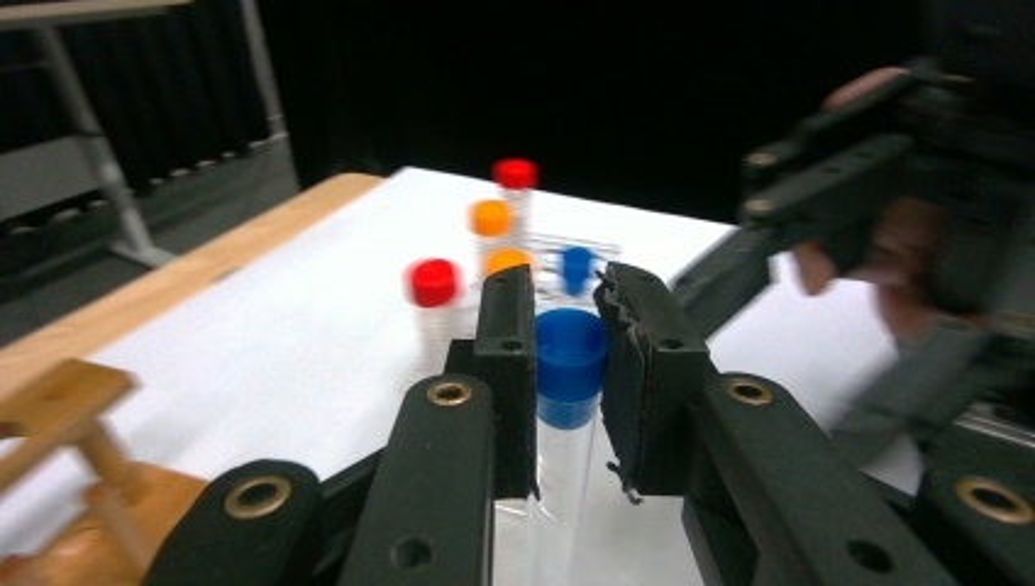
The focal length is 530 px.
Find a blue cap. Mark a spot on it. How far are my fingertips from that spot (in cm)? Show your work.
Where the fingertips would meet: pixel (565, 324), depth ≈ 11.2 cm
Blue cap: pixel (569, 328), depth ≈ 8.8 cm
Forward = object depth - fingertip depth = 8.8 - 11.2 = -2.4 cm
Right of the fingertips ≈ -0.2 cm
Down from the fingertips ≈ -0.1 cm
Straight-line distance = √(forward² + right² + down²) = √((-2.4)² + (-0.2)² + (-0.1)²) = 2.4 cm
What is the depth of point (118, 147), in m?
1.880
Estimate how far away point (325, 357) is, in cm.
35.8
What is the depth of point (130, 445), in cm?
29.4
